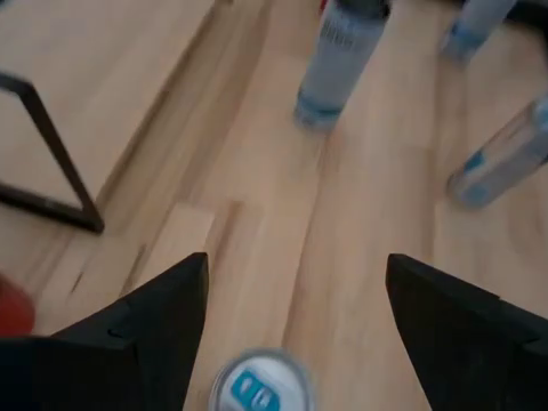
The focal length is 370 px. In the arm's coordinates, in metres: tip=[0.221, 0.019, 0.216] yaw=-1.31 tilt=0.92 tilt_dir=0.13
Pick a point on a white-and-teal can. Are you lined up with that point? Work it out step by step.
White-and-teal can: at (354, 17)
Where the gripper would land, going straight down: (237, 378)
Gap right in the picture ≈ 0.070 m
Gap up in the picture ≈ 0.260 m
Picture right, in the arm's axes = (cos(yaw), sin(yaw)) = (cos(-1.31), sin(-1.31)) = (0.258, -0.966)
Picture up, in the arm's axes = (-sin(yaw), cos(yaw)) = (0.966, 0.258)
Move = gap right · picture right + gap up · picture up = 0.070 · (0.258, -0.966) + 0.260 · (0.966, 0.258) = (0.269, -0.001) m
New position = tip + move = (0.221, 0.019) + (0.269, -0.001) = (0.490, 0.018) m
Distance to move = √(0.269² + (-0.001)²) = 0.269 m
Lined up (within 0.02 m)? 0.269 ≥ 0.02, so no
